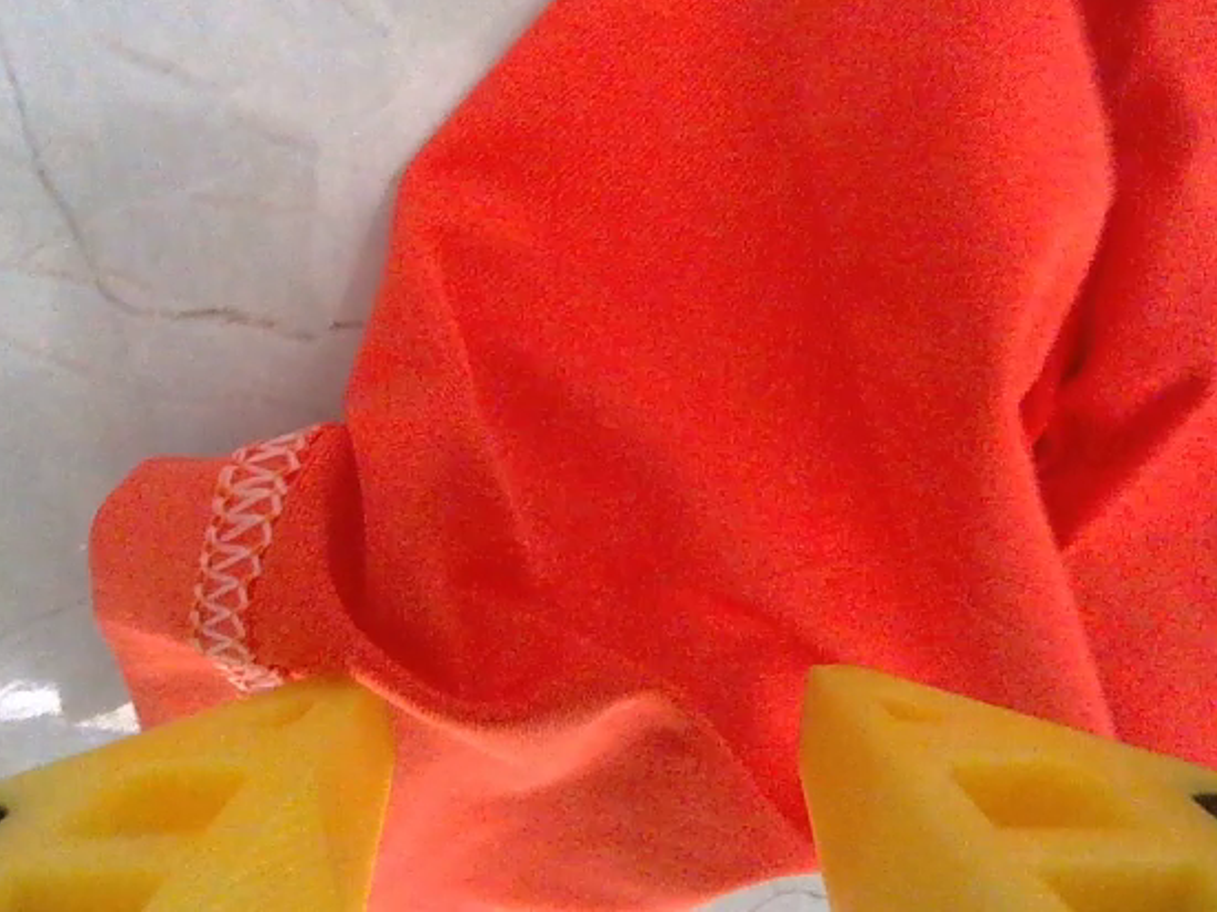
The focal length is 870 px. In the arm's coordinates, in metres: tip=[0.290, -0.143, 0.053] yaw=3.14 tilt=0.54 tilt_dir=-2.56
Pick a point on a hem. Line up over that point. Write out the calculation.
Hem: pixel (237, 559)
Where the gripper would land: (576, 693)
Error right in the image ≈ -0.034 m
Error up in the image ≈ 0.018 m
Image right, in the arm's axes = (cos(yaw), sin(yaw)) = (cos(3.14), sin(3.14)) = (-1.000, 0.002)
Image up, in the arm's axes = (-sin(yaw), cos(yaw)) = (-0.002, -1.000)
Move = error right × image right + error up × image up = -0.034 × (-1.000, 0.002) + 0.018 × (-0.002, -1.000) = (0.034, -0.018) m
New position = tip + move = (0.290, -0.143) + (0.034, -0.018) = (0.324, -0.161) m
Distance to move = √(0.034² + (-0.018)²) = 0.038 m
Lined up to begin with (within 0.02 m)? 0.038 ≥ 0.02, so no
